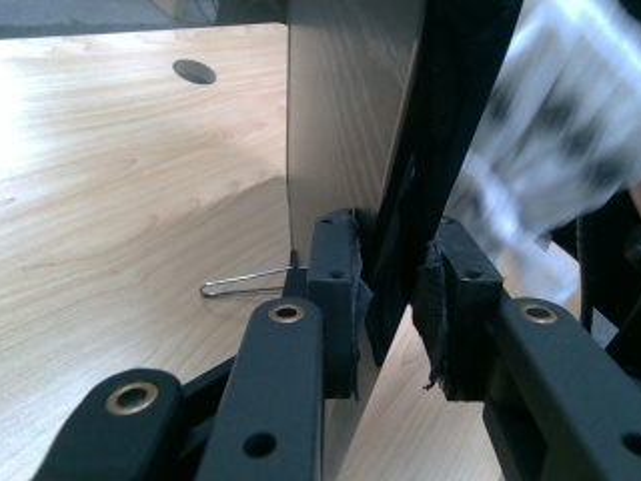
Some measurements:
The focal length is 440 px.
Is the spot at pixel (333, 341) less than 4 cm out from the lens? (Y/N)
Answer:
N
